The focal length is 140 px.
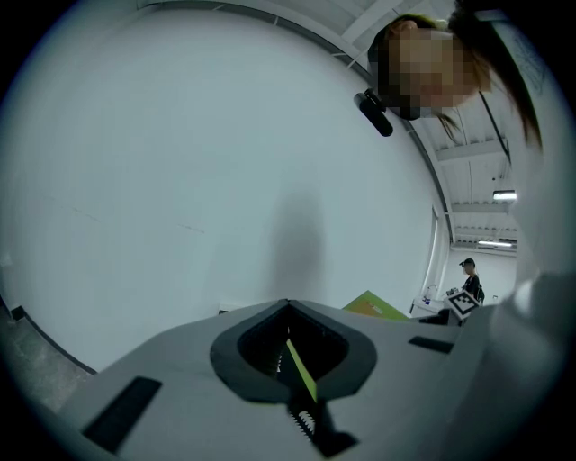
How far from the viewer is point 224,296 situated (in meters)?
0.406

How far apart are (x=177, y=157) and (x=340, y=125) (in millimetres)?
755

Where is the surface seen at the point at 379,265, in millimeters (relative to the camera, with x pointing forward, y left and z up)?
(735, -568, -207)

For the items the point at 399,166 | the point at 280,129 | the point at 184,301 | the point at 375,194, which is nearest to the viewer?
the point at 184,301

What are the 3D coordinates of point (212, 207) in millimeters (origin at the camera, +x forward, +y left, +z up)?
(386, 230, 75)

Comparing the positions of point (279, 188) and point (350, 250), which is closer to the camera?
point (279, 188)

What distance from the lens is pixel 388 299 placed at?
834 millimetres

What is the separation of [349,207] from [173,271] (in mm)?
743

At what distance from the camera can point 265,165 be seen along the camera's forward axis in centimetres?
44.6

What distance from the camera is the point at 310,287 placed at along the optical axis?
0.536m

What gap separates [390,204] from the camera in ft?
2.518

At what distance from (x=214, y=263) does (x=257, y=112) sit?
57.3 centimetres

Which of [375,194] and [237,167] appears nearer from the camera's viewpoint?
[237,167]

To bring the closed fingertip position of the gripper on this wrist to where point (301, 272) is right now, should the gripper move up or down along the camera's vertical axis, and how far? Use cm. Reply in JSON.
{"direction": "down", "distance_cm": 10.5}

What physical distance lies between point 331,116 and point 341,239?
638 millimetres

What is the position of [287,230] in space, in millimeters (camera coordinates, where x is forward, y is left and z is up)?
(487, -1, 6)

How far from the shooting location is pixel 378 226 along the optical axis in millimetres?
711

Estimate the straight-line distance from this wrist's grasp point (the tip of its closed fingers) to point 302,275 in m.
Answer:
0.429

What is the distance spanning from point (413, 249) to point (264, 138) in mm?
1475

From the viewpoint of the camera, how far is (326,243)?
21.92 inches

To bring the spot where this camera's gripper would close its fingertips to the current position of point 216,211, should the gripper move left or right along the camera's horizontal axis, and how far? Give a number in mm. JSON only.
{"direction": "left", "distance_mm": 228}

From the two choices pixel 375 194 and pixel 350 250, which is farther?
pixel 375 194

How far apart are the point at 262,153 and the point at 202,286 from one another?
0.495m

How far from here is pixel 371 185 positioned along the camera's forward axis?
0.677 m

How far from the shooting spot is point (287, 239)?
0.488 meters

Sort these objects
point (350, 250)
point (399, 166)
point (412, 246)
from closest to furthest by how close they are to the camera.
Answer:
point (350, 250) → point (399, 166) → point (412, 246)

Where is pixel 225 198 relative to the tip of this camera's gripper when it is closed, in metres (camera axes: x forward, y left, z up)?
(0.290, 0.203, 0.158)
